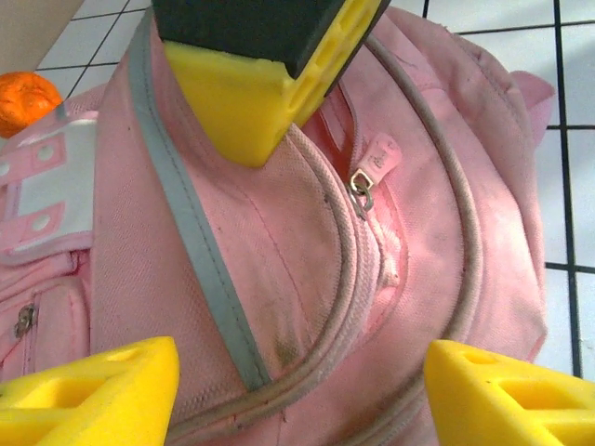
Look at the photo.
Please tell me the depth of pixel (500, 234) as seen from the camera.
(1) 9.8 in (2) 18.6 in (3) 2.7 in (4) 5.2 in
(4) 5.2 in
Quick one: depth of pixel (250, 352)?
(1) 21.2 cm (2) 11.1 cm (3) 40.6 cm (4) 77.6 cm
(2) 11.1 cm
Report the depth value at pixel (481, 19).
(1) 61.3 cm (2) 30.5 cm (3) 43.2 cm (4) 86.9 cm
(2) 30.5 cm
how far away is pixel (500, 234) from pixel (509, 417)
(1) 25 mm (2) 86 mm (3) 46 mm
(2) 86 mm
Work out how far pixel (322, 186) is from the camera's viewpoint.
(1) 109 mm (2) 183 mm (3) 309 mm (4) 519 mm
(1) 109 mm
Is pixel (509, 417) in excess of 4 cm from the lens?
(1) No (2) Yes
(2) Yes
